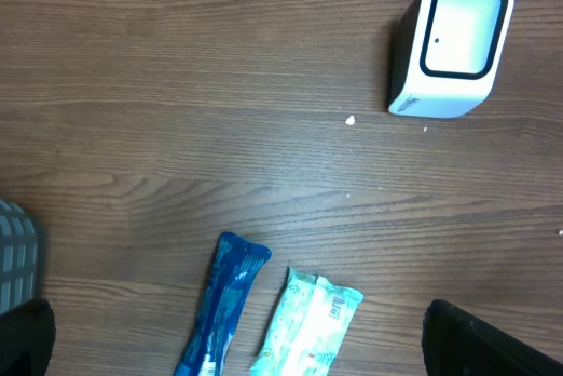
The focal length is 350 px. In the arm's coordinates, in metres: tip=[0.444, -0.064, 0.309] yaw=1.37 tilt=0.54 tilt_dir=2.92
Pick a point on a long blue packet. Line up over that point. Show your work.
Long blue packet: pixel (239, 259)
Spot straight below the gripper: (228, 248)
Gap right in the image ≈ 0.012 m
Gap up in the image ≈ -0.011 m
Image right, in the arm's axes = (cos(yaw), sin(yaw)) = (cos(1.37), sin(1.37)) = (0.199, 0.980)
Image up, in the arm's axes = (-sin(yaw), cos(yaw)) = (-0.980, 0.199)
Move = gap right × image right + gap up × image up = 0.012 × (0.199, 0.980) + (-0.011) × (-0.980, 0.199) = (0.013, 0.010) m
Target = tip + move = (0.444, -0.064) + (0.013, 0.010) = (0.457, -0.054) m
Distance to move = √(0.013² + 0.010²) = 0.016 m
Lined up before the move (within 0.02 m)? 0.016 < 0.02, so yes
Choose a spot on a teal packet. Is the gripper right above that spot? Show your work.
Teal packet: pixel (316, 307)
Spot straight below the gripper: (228, 248)
Gap right in the image ≈ 0.094 m
Gap up in the image ≈ -0.060 m
Image right, in the arm's axes = (cos(yaw), sin(yaw)) = (cos(1.37), sin(1.37)) = (0.199, 0.980)
Image up, in the arm's axes = (-sin(yaw), cos(yaw)) = (-0.980, 0.199)
Move = gap right × image right + gap up × image up = 0.094 × (0.199, 0.980) + (-0.060) × (-0.980, 0.199) = (0.078, 0.080) m
Target = tip + move = (0.444, -0.064) + (0.078, 0.080) = (0.522, 0.016) m
Distance to move = √(0.078² + 0.080²) = 0.112 m
Lined up (within 0.02 m)? 0.112 ≥ 0.02, so no
